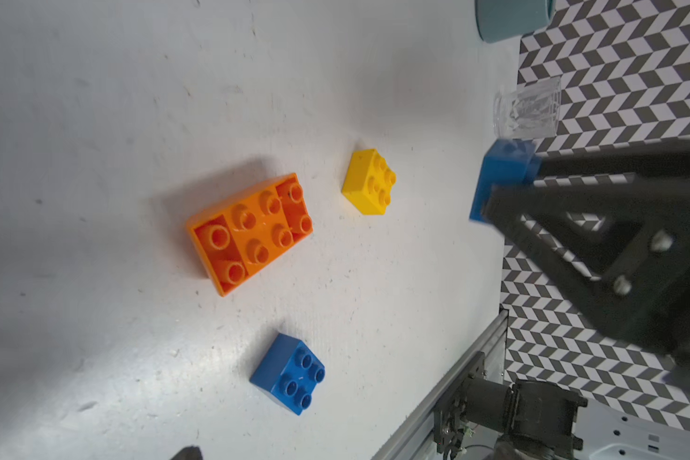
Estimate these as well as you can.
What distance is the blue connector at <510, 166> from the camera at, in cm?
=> Around 15.3 cm.
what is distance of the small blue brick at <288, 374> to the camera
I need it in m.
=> It's 0.182 m away.
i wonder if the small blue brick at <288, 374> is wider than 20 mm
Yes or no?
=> yes
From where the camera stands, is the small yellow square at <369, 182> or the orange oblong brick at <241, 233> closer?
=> Should be the orange oblong brick.
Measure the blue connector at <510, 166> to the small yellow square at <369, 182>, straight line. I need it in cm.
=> That's roughly 8.8 cm.
